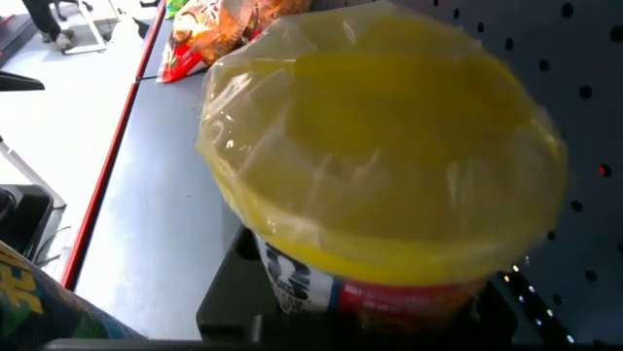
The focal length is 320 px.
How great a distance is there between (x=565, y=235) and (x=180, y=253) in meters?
0.272

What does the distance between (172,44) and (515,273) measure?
503mm

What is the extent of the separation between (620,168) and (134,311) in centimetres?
30.5

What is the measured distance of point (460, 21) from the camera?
19.9 centimetres

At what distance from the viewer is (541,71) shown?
150 mm

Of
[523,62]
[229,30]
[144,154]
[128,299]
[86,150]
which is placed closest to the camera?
[523,62]

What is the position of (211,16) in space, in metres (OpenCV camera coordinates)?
(-0.140, -0.226, 0.452)

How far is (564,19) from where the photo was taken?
0.440 ft

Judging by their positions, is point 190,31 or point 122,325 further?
point 190,31

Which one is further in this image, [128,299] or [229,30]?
[229,30]

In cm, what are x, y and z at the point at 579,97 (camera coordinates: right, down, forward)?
(11.6, -3.3, 13.5)

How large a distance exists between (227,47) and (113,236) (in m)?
0.318

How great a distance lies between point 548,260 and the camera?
0.169 metres

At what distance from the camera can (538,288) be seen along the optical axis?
178 mm

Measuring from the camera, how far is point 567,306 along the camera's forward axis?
0.163 m

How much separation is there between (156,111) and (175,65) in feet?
0.300

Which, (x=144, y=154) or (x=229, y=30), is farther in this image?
(x=229, y=30)

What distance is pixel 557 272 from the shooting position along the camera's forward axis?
164 millimetres

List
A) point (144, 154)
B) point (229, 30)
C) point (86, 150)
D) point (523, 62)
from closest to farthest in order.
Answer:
point (523, 62)
point (144, 154)
point (229, 30)
point (86, 150)

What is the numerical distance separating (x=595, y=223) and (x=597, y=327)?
0.167 ft

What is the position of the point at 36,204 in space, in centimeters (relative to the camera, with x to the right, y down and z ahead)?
(-42.1, 4.5, 48.7)

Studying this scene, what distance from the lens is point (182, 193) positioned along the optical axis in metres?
0.325

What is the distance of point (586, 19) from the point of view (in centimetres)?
12.6
